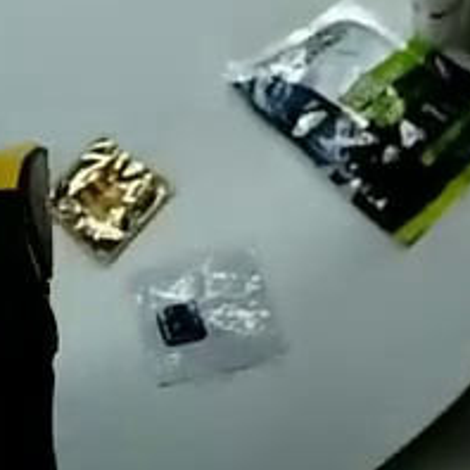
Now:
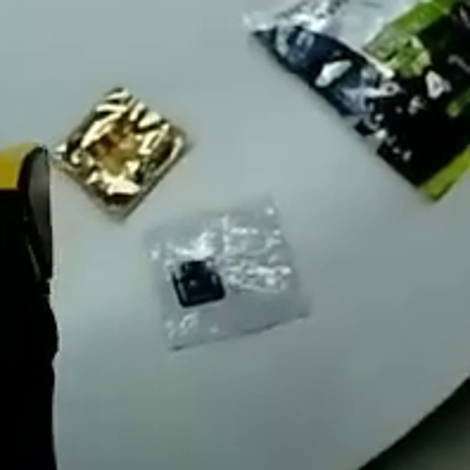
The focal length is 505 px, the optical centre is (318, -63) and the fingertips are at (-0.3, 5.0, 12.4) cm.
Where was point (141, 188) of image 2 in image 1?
[126, 234]
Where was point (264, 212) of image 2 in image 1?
[246, 254]
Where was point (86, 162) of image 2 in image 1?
[73, 209]
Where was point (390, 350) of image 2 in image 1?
[367, 387]
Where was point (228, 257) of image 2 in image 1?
[209, 300]
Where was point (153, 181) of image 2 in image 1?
[137, 228]
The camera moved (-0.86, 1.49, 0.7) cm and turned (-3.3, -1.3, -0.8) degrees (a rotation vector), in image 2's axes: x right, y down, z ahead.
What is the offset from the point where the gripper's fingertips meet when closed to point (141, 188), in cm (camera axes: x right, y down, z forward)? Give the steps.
Match in image 1: (126, 234)
Lens distortion: too large to triangulate
Depth by eye ~ 22.3 cm
Right of the camera ~ -9.1 cm
Down from the camera ~ 12.8 cm
Offset = (right, down, depth) - fingertips = (-9.1, 12.8, 22.3) - (-0.3, 5.0, 12.4) = (-8.8, 7.8, 9.9) cm
Would the fingertips close on that exact spot? no
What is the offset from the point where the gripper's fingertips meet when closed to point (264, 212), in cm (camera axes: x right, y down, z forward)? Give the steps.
Match in image 1: (246, 254)
Lens distortion: too large to triangulate
Depth by eye ~ 21.5 cm
Right of the camera ~ -2.6 cm
Down from the camera ~ 13.1 cm
Offset = (right, down, depth) - fingertips = (-2.6, 13.1, 21.5) - (-0.3, 5.0, 12.4) = (-2.3, 8.1, 9.1) cm
Would the fingertips close on that exact spot? no
